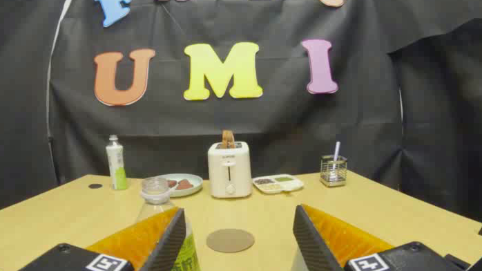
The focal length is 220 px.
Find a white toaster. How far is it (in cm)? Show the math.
Pixel: (228, 160)
Edges: (208, 171), (250, 168)
Span in pixels = √((250 − 208)² + (171 − 168)²) = 42 px
Physical span ≈ 11.9 cm
Depth = focal length × physical span ÷ span in pixels = 220 × 11.9 ÷ 42 = 62.3 cm
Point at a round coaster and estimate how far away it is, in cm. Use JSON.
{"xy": [225, 240], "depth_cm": 37.4}
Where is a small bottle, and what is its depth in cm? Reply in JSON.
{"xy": [114, 149], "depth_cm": 63.8}
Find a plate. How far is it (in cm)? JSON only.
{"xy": [176, 177], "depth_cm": 78.3}
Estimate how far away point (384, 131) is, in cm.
94.2
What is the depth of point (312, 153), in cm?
93.3
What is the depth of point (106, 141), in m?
0.845
